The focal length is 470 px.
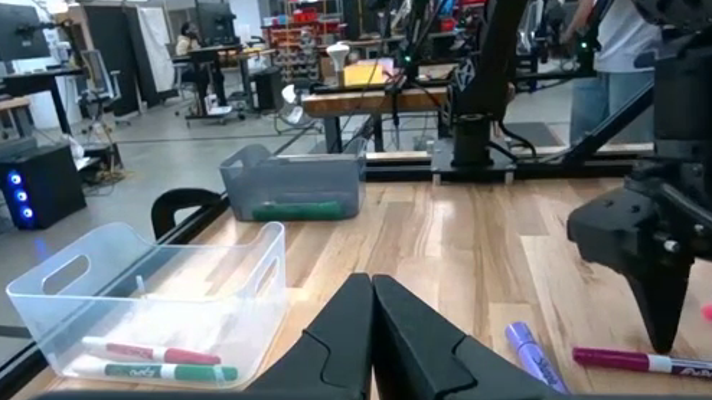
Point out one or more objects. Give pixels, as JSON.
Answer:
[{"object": "clear bin", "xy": [160, 294]}]

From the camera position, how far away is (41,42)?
3466mm

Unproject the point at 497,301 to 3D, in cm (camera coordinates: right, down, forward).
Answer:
(12.9, 9.3, 42.8)

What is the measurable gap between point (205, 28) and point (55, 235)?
8.925ft

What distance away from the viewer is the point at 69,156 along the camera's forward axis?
313.0 centimetres

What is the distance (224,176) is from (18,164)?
2.85 m

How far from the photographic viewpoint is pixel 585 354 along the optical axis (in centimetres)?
34.1

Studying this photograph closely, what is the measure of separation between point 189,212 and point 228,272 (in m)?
0.19

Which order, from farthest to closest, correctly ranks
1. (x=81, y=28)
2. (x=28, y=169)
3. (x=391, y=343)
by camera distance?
(x=81, y=28) > (x=28, y=169) > (x=391, y=343)

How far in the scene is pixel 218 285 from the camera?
1.605ft

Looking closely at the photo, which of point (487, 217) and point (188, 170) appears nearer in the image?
point (487, 217)

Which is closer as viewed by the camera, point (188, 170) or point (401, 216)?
point (401, 216)

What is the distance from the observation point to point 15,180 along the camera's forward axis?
9.143ft

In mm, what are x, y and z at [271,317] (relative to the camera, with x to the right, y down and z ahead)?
(-70, 98, 383)

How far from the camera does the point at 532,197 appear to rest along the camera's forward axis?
0.66 metres

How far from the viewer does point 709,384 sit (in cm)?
31.6

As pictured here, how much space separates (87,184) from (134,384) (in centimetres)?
372.7

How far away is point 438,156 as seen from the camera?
31.22 inches
